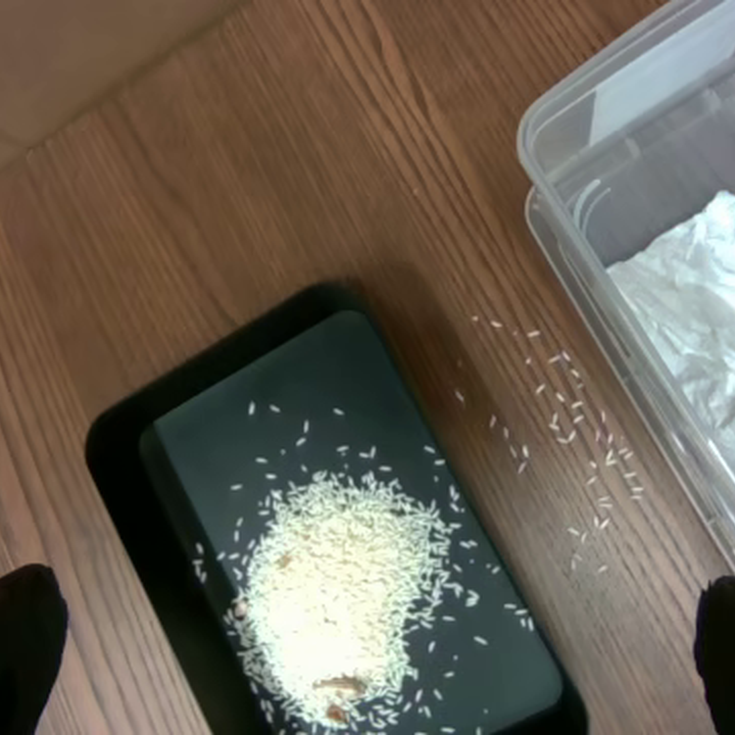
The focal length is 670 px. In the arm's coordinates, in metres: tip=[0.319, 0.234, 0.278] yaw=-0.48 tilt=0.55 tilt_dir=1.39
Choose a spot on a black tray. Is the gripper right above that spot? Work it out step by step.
Black tray: at (180, 439)
Where the gripper would land: (470, 464)
Error right in the image ≈ -0.178 m
Error up in the image ≈ 0.010 m
Image right, in the arm's axes = (cos(yaw), sin(yaw)) = (cos(-0.48), sin(-0.48)) = (0.887, -0.462)
Image up, in the arm's axes = (-sin(yaw), cos(yaw)) = (0.462, 0.887)
Move = error right × image right + error up × image up = -0.178 × (0.887, -0.462) + 0.010 × (0.462, 0.887) = (-0.153, 0.091) m
Target = tip + move = (0.319, 0.234) + (-0.153, 0.091) = (0.166, 0.325) m
Length of the move = √((-0.153)² + 0.091²) = 0.178 m
Lined up (within 0.02 m)? 0.178 ≥ 0.02, so no
